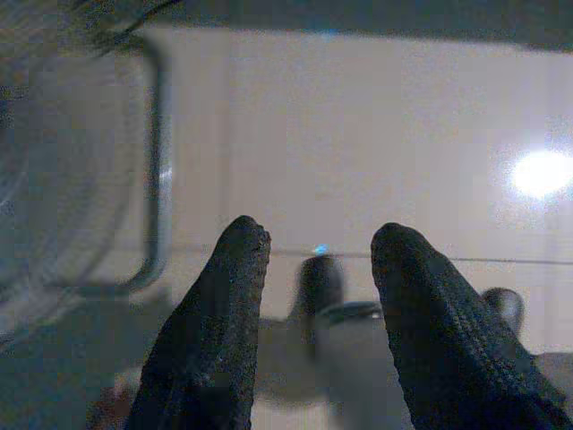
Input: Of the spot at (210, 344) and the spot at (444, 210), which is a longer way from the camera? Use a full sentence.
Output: Of the spot at (210, 344) and the spot at (444, 210), the one farther from the camera is the spot at (444, 210).
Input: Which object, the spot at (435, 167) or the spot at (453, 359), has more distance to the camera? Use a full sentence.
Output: In terms of distance to the camera, between the spot at (435, 167) and the spot at (453, 359) the larger belongs to the spot at (435, 167).
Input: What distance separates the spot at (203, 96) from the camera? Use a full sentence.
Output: The distance between the lens and the spot at (203, 96) is 607 mm.
